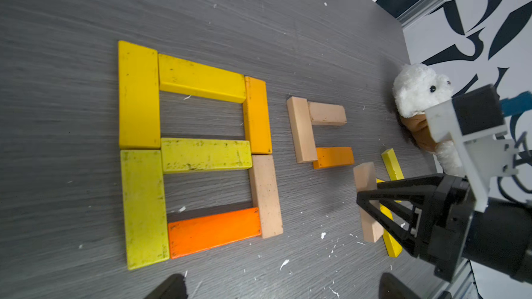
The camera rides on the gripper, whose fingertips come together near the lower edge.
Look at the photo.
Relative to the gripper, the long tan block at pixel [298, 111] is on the right.
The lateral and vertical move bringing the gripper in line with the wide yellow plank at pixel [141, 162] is 5 in to the left and 1 in up.
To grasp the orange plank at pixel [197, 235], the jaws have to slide left.
